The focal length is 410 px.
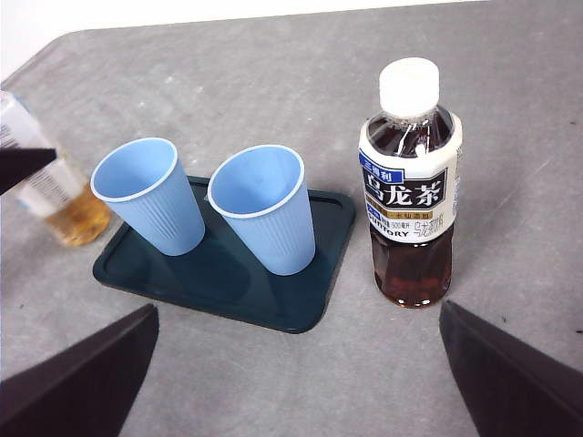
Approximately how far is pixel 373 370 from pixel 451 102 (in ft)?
1.12

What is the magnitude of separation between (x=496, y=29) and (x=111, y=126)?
586mm

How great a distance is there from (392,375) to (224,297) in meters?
0.17

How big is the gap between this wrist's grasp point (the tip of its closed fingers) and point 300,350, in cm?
24.2

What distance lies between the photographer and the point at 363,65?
1.957ft

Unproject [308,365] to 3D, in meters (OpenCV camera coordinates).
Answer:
(0.008, 0.123, 0.341)

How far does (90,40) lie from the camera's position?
882 mm

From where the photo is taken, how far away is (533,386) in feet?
0.26

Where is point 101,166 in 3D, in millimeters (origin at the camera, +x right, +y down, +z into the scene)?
(-188, -49, 393)

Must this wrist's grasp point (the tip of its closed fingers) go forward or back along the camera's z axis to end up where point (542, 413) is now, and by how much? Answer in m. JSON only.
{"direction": "back", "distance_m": 0.045}

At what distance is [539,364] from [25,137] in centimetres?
44.4

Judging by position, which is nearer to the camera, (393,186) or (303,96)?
(393,186)

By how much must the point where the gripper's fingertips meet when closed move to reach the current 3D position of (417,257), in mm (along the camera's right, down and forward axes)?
(83, -1, 169)

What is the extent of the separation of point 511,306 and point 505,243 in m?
0.06

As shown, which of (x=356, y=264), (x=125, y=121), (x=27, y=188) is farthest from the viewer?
(x=125, y=121)

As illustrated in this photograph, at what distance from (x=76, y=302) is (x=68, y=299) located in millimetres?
13

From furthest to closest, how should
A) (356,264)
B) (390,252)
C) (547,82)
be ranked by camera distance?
(547,82)
(356,264)
(390,252)

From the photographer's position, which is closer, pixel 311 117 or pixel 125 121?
pixel 311 117

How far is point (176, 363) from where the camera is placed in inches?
14.50

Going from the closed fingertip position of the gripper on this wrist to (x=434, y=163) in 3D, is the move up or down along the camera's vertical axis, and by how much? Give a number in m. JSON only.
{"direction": "up", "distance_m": 0.059}

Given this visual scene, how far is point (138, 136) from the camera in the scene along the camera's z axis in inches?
24.10

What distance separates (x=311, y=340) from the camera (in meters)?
0.35

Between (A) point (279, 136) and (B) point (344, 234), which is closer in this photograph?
(B) point (344, 234)

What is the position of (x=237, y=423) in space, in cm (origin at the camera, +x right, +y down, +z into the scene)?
(-4.8, 16.3, 32.5)

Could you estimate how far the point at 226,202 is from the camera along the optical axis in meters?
0.36

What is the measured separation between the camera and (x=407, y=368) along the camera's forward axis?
32.3 centimetres

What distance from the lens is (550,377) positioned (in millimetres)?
79
